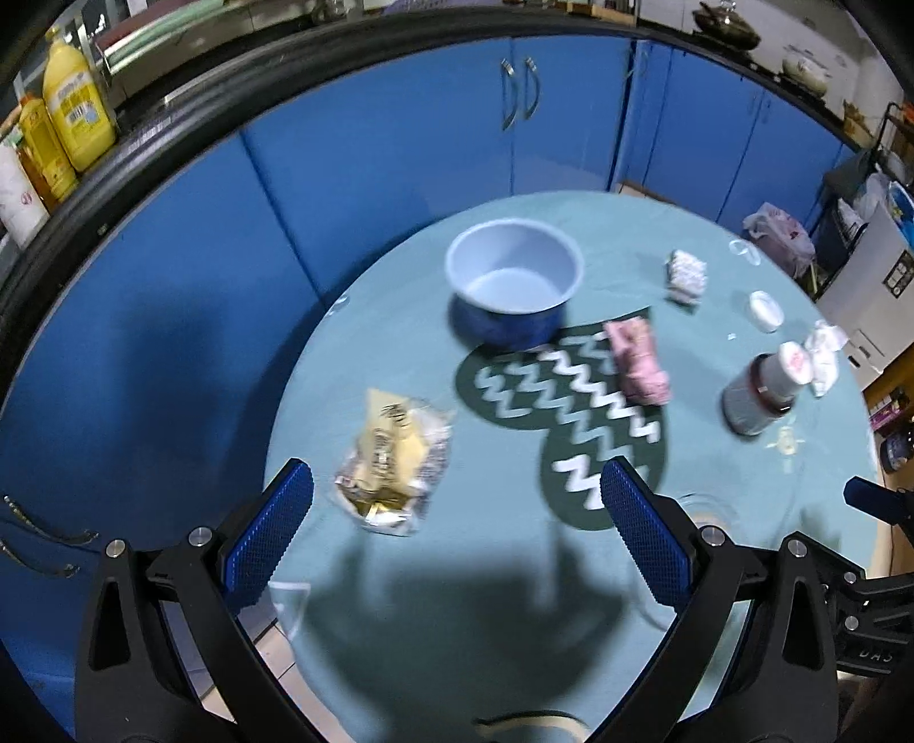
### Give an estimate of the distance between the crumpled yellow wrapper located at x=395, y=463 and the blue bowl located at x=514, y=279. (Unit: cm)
About 16.0 cm

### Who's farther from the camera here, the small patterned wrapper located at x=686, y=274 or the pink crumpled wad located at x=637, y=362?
The small patterned wrapper

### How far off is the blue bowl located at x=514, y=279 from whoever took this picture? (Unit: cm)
About 25.8 cm

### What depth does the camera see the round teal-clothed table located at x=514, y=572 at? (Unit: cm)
About 16.5 cm

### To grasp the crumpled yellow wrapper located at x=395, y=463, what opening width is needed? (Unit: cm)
About 5.0 cm

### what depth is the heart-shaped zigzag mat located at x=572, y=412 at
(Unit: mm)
About 211 mm

